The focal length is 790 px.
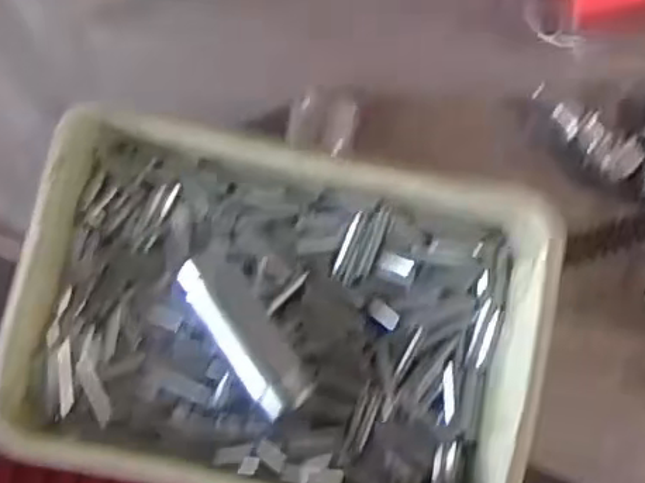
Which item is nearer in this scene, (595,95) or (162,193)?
(162,193)

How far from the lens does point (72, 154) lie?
1.020 feet

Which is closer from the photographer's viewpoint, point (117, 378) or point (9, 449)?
point (9, 449)

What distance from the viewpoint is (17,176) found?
35.1cm

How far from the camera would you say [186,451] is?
30.4 cm

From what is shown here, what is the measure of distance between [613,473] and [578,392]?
0.037 metres

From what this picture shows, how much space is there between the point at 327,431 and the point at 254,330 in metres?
0.054

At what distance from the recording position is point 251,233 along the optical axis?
333mm

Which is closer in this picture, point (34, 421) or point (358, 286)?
point (34, 421)

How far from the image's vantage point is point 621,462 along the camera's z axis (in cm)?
34.0

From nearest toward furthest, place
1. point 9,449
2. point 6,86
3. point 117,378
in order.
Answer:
point 9,449 → point 117,378 → point 6,86

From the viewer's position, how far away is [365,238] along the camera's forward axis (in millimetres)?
334

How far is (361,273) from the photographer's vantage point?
0.334m

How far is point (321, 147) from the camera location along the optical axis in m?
0.335

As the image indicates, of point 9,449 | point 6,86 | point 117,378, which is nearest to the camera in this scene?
point 9,449

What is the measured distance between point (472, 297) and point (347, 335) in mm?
55

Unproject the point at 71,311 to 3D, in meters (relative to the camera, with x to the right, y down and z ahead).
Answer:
(-0.104, 0.029, 0.321)

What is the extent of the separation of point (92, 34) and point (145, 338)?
0.140m

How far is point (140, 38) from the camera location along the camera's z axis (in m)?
0.361

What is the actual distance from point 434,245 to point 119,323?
5.26 inches

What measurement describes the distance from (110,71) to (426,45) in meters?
0.139

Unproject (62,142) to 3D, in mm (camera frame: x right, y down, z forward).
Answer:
(-101, -38, 307)

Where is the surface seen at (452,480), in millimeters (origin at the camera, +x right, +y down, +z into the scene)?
(52, 96, 315)
